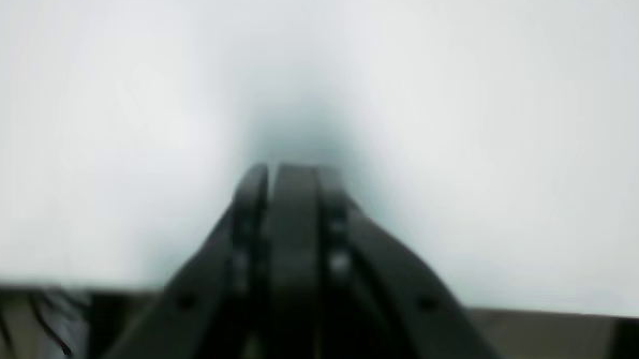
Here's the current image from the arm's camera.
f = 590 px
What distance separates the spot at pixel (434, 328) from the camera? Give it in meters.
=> The spot at pixel (434, 328) sits about 0.076 meters away.
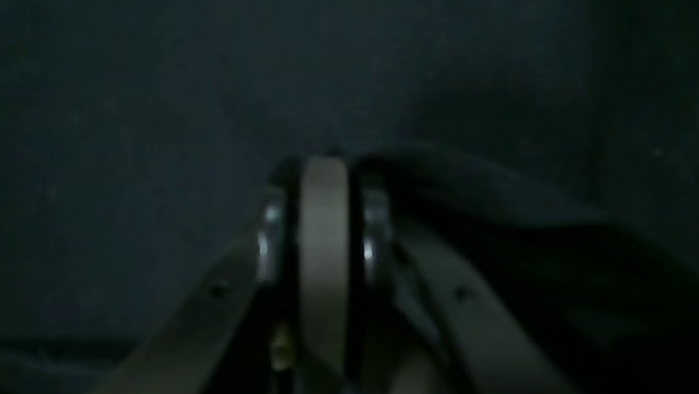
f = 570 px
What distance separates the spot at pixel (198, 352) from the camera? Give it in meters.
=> The spot at pixel (198, 352) sits about 0.071 meters away.
